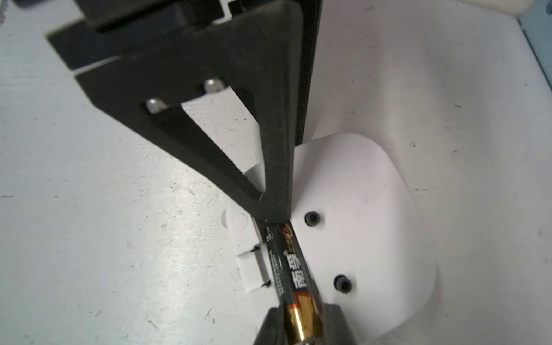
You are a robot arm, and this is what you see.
more remote of pixel (154, 241) and the battery seen at (287, 268)	pixel (154, 241)
deeper of pixel (513, 186) and pixel (131, 336)	pixel (513, 186)
measured distance pixel (154, 241) to the alarm seen at (373, 236)	5.0 in
pixel (183, 143) → pixel (14, 309) length	6.1 in
distance from camera to the alarm seen at (373, 236)	4.5 in
measured depth of pixel (14, 309)	5.3 in
pixel (489, 77) depth value	7.1 in
est. distance pixel (513, 186) to the battery seen at (287, 268)	6.6 in
